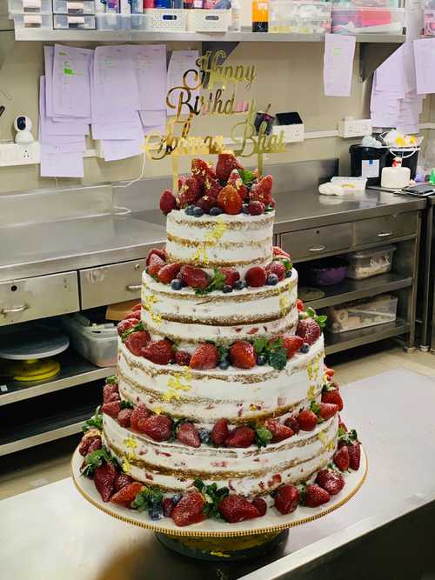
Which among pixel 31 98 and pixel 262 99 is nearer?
pixel 31 98

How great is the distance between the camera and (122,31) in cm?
324

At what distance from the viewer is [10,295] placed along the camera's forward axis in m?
2.77

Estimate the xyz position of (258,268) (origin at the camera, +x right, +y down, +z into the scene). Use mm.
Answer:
(83, -43, 1561)

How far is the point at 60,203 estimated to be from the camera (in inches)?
138

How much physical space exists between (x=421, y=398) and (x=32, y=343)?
1514 mm

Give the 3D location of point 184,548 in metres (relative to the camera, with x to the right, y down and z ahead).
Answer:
(-0.07, 0.54, 1.62)

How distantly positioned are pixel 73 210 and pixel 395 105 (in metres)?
2.30

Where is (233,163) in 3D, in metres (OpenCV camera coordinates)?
(0.03, -0.26, 1.59)

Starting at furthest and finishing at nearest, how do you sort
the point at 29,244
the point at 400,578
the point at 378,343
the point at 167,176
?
the point at 378,343
the point at 167,176
the point at 29,244
the point at 400,578

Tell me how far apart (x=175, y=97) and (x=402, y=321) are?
5.83 ft

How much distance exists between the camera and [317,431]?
5.23 ft

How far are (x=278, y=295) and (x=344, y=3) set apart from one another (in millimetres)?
3005

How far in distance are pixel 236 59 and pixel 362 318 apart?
1536mm

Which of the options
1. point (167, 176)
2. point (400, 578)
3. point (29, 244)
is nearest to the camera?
point (400, 578)

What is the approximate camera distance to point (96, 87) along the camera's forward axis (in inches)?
139

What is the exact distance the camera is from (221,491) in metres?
1.52

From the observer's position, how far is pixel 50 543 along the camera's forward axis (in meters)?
1.66

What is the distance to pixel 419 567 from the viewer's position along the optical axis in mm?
1641

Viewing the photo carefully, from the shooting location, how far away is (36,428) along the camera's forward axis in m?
3.01

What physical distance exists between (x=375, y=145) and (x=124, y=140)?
5.25 ft

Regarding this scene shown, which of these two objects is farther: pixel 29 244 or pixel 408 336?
pixel 408 336
